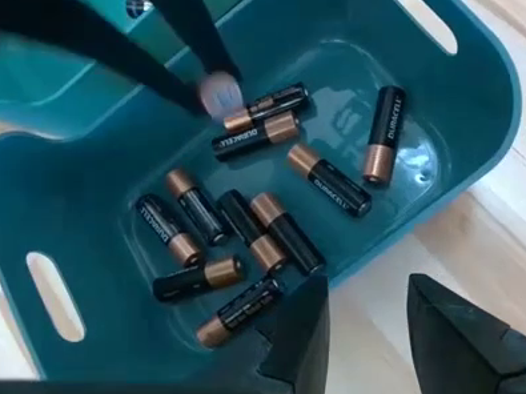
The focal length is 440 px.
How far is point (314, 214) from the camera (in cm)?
22.9
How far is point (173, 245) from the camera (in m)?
0.233
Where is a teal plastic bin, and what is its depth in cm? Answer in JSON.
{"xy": [325, 32], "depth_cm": 24.2}
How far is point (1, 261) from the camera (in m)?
0.177
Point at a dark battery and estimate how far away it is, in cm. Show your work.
Pixel: (346, 193)
Endpoints: (290, 149), (367, 211)
Size in pixels = sqrt((367 - 290)**2 + (211 - 149)**2) = 99 px
Physical size ~ 5.1 cm
Depth = focal length * physical size / size in pixels = 440 * 5.1 / 99 = 22.7 cm
